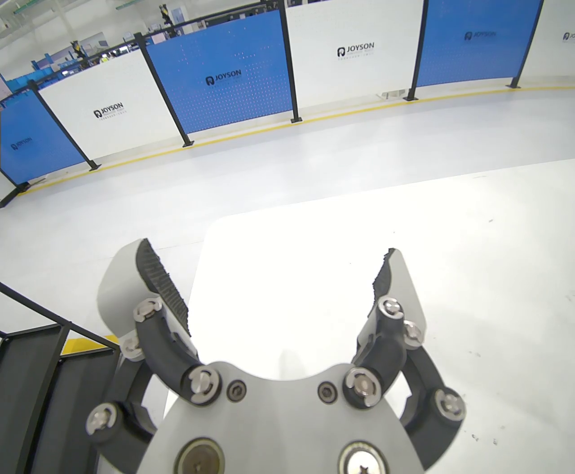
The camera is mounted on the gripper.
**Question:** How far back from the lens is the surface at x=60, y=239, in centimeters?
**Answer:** 191.1 centimeters

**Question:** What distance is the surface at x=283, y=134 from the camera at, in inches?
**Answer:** 99.5 inches

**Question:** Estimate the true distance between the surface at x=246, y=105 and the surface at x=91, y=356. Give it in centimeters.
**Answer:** 273.6 centimeters

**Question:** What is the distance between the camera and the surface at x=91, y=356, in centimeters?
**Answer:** 79.6 centimeters

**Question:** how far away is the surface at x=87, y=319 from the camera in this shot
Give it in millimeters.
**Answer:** 1262 millimeters

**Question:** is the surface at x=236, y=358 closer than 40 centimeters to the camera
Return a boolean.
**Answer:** true

